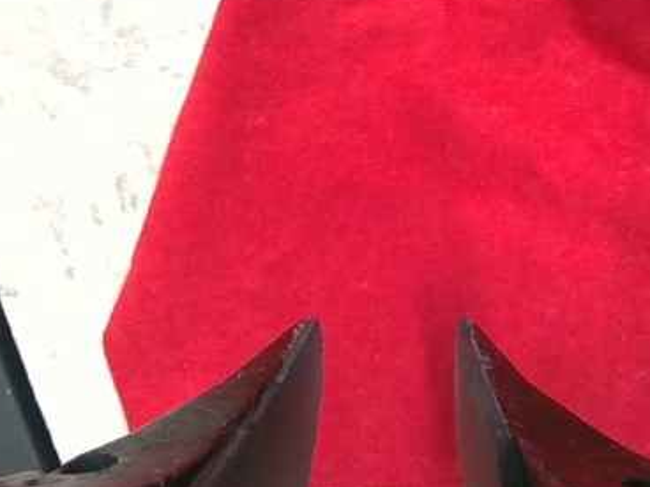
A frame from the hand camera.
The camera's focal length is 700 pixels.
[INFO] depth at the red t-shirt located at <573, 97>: 0.19 m
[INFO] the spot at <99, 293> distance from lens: 0.24 m
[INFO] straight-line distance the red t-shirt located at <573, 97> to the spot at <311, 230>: 0.09 m
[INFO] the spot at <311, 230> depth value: 0.21 m
